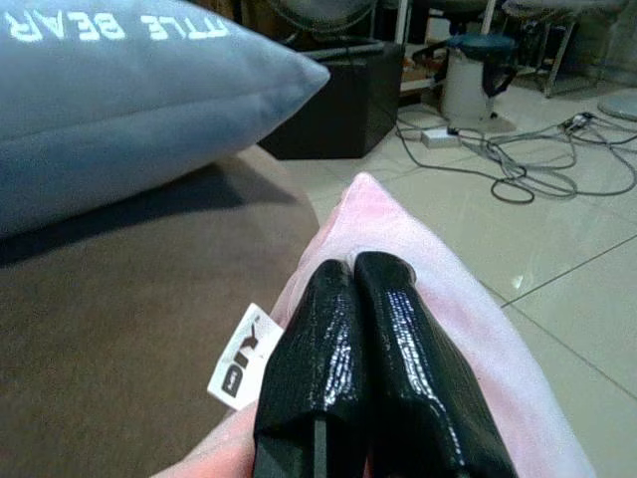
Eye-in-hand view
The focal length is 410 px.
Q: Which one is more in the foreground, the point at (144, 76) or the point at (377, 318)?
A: point at (377, 318)
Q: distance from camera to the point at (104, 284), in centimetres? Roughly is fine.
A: 23
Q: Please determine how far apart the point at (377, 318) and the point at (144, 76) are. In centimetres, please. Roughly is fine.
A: 24
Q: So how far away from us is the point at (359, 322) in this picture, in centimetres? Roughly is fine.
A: 7
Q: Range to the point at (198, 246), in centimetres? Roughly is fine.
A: 27
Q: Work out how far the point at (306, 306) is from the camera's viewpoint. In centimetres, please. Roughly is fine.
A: 7
